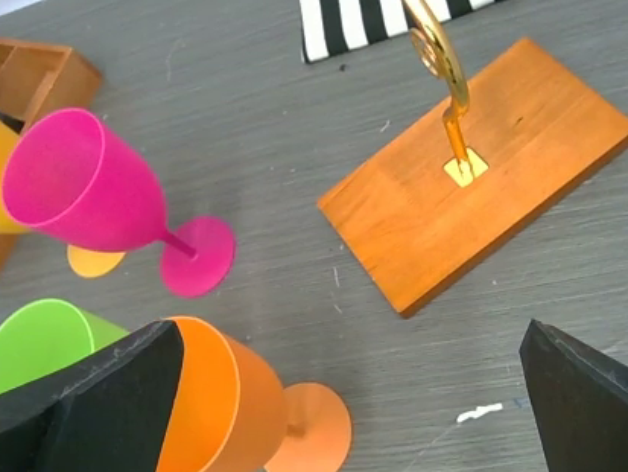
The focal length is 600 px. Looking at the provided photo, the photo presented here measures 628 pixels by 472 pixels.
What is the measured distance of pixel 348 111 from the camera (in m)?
0.528

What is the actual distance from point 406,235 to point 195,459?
21.1cm

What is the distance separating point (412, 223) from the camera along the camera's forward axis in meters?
0.438

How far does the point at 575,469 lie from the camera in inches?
4.31

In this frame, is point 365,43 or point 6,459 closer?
point 6,459

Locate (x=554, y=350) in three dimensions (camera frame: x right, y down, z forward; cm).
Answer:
(5.1, 2.4, 12.2)

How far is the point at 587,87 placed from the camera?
426 mm

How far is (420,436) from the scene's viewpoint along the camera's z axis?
15.61 inches

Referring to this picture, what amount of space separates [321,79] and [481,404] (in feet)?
1.054

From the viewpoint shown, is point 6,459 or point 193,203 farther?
point 193,203

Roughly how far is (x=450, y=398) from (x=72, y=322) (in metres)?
0.247

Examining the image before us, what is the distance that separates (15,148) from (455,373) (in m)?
0.333

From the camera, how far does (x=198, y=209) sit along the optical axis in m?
0.551

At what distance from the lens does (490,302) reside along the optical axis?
0.413 m

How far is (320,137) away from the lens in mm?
529

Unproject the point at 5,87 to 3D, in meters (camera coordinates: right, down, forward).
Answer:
(-0.335, -0.161, 0.681)
